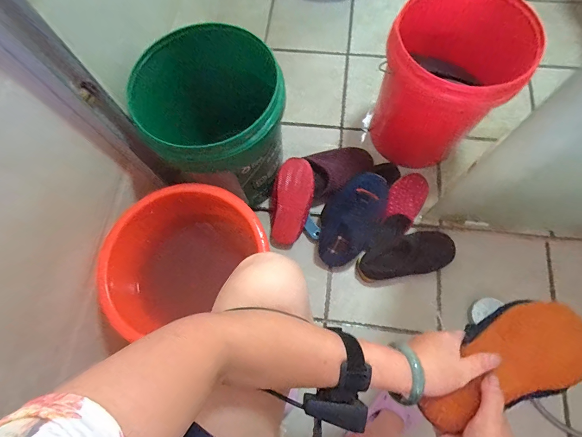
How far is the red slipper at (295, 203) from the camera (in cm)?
87.0
